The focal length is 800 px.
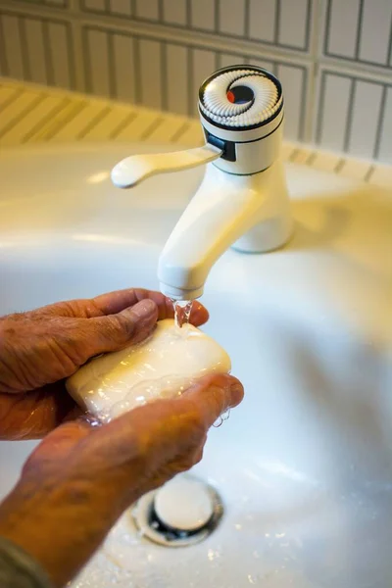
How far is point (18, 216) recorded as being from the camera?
0.64 m

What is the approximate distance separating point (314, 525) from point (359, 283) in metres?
0.19

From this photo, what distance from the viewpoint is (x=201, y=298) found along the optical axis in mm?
603

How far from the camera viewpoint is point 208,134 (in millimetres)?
510

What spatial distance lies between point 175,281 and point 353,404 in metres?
0.18

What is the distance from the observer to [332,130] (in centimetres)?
71

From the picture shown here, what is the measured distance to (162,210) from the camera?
637mm

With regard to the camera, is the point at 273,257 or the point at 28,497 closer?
the point at 28,497

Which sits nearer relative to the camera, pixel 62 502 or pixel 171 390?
pixel 62 502

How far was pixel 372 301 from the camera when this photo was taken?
1.83ft

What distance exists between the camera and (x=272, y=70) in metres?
0.71

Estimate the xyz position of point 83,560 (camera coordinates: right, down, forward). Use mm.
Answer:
(-56, 133, 400)

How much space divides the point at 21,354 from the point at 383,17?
38 cm

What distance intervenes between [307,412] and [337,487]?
0.06 metres

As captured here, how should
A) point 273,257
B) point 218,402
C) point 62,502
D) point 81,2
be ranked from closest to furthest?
point 62,502, point 218,402, point 273,257, point 81,2

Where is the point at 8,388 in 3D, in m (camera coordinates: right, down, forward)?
(-0.13, 0.06, 0.54)

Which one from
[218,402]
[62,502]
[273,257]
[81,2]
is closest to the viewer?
[62,502]

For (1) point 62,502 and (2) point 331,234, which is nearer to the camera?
(1) point 62,502

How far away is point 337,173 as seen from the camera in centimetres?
69

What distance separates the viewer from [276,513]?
62cm

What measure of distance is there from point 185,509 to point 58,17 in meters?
0.48

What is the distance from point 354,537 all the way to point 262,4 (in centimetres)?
43

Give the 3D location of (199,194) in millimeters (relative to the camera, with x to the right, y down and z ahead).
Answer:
(2, -67, 535)
